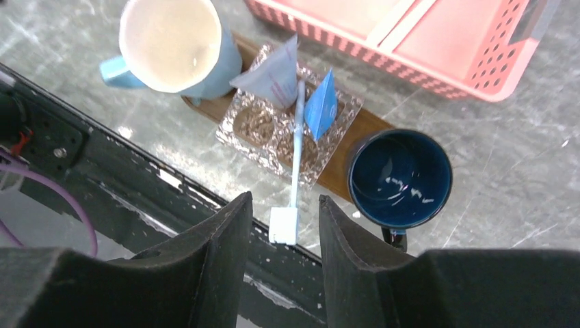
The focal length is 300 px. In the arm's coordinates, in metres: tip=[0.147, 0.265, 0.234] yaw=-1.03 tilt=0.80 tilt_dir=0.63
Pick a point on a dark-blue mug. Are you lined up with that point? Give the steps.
Dark-blue mug: at (399, 173)
Spot straight below the gripper: (300, 174)
Gap right in the picture ≈ 0.107 m
Gap up in the picture ≈ -0.008 m
Picture right, in the arm's axes = (cos(yaw), sin(yaw)) = (cos(-1.03), sin(-1.03)) = (0.515, -0.857)
Picture up, in the arm's axes = (-sin(yaw), cos(yaw)) = (0.857, 0.515)
Move = gap right * picture right + gap up * picture up = 0.107 * (0.515, -0.857) + (-0.008) * (0.857, 0.515) = (0.048, -0.096) m
New position = tip + move = (0.147, 0.265) + (0.048, -0.096) = (0.195, 0.169) m
Length of the move = sqrt(0.048^2 + (-0.096)^2) = 0.107 m
Lined up (within 0.02 m)? 0.107 >= 0.02, so no
